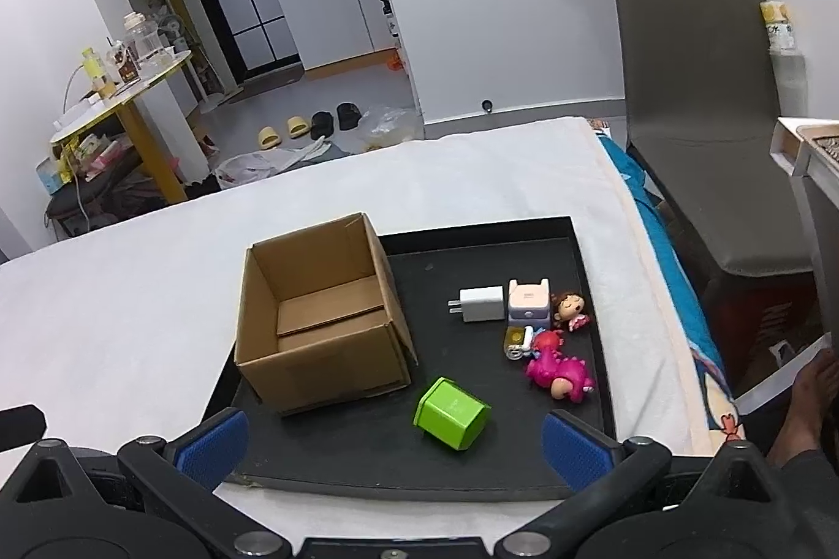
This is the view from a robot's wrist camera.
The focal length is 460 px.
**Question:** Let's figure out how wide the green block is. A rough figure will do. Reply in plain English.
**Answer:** 0.06 metres, roughly.

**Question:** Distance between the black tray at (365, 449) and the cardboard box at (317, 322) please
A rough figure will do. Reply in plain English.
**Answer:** That's roughly 0.19 metres.

